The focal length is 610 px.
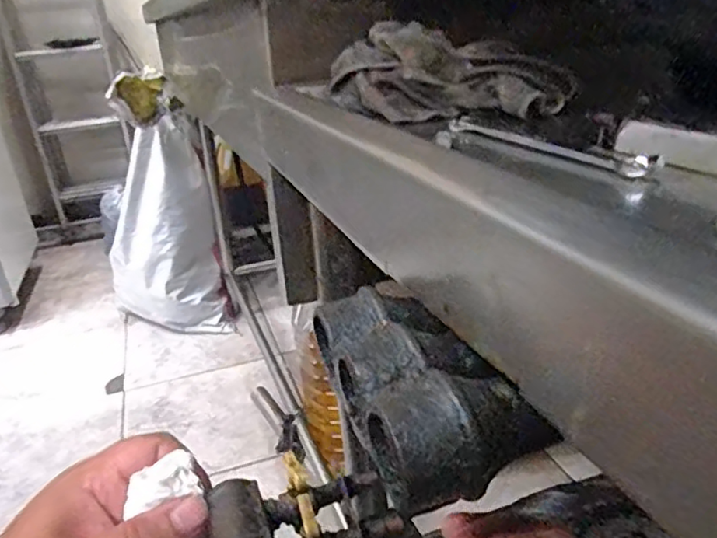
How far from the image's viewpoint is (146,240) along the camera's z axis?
170.7cm

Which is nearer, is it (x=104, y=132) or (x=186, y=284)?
(x=186, y=284)

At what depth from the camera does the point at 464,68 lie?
40.6cm

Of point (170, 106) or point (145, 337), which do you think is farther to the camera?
point (145, 337)

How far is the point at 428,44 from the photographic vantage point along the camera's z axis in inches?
16.10

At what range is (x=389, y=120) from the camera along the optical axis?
0.41 m

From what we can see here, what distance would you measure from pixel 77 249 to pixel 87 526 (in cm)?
257.1

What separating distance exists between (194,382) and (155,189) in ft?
1.77

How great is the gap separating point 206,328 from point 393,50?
1.51m

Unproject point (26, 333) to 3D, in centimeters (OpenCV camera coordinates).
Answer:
(-104.5, 20.4, 191.2)

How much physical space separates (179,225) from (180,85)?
15.58 inches

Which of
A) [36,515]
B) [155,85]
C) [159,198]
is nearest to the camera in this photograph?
[36,515]

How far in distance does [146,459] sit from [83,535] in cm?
3.9

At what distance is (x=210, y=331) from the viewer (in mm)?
1813

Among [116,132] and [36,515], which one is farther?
[116,132]

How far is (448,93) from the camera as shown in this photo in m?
0.39

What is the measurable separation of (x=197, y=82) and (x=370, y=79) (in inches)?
49.85

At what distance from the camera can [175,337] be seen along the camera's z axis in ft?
5.95

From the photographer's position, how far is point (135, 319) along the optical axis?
1861 mm

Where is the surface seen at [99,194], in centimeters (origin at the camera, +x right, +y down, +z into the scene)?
(-112.1, -32.2, 263.8)

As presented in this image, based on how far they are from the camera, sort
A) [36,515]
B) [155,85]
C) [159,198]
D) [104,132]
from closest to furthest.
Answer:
[36,515]
[155,85]
[159,198]
[104,132]

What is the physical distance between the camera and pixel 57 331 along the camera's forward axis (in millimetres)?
1930

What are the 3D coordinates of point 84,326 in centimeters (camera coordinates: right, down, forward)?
(-85.8, 18.1, 190.6)
